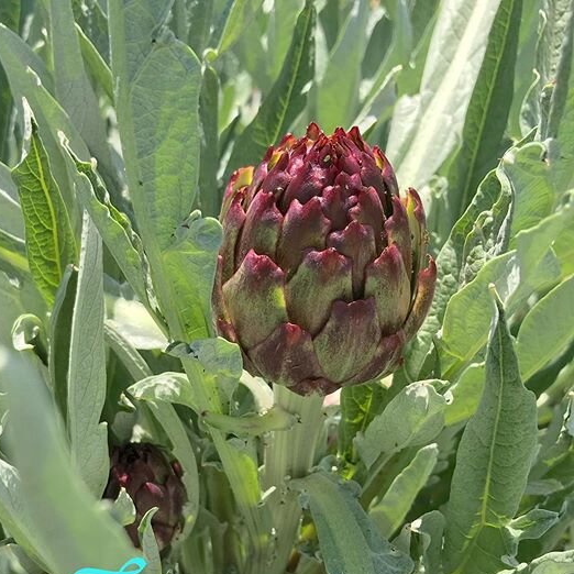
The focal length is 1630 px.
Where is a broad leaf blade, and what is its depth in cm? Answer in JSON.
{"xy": [490, 468], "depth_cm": 68.3}
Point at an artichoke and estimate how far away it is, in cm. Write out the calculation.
Location: (322, 264)
Endpoints: (320, 130), (320, 392)
Span in pixels = 392 - 130 = 262 px
Actual span ≈ 10.4 cm
Depth = focal length × actual span / span in pixels = 1630 × 10.4 / 262 = 64.7 cm
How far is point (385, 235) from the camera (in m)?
0.651
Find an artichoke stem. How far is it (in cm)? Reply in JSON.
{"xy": [282, 499], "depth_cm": 75.0}
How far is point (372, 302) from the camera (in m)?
0.641
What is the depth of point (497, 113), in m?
0.826
